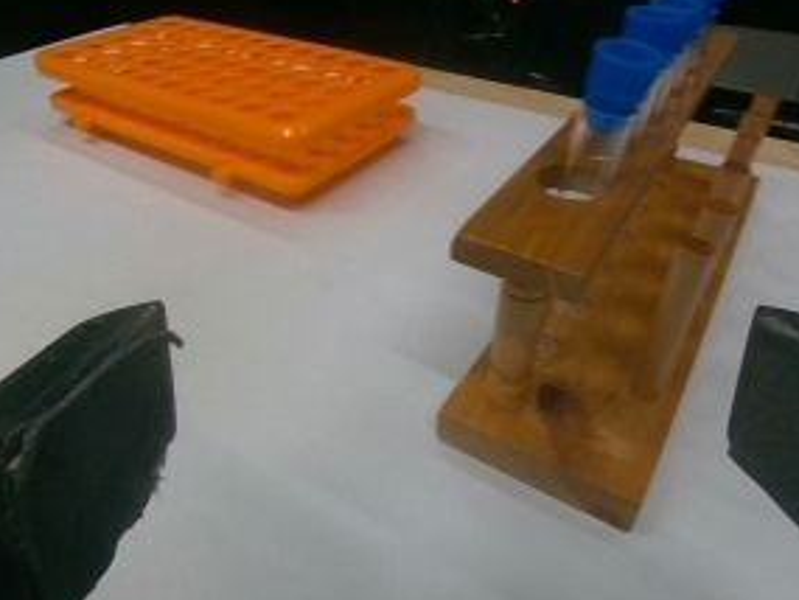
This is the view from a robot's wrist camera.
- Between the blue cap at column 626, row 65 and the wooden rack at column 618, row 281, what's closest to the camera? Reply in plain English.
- From the camera's viewpoint, the closer of the blue cap at column 626, row 65 and the wooden rack at column 618, row 281 is the blue cap.
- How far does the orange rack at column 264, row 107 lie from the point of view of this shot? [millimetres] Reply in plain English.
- In this image, the depth of the orange rack at column 264, row 107 is roughly 334 mm.
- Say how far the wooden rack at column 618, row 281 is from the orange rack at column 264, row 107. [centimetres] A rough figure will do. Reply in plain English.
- The wooden rack at column 618, row 281 and the orange rack at column 264, row 107 sit about 21 cm from each other.
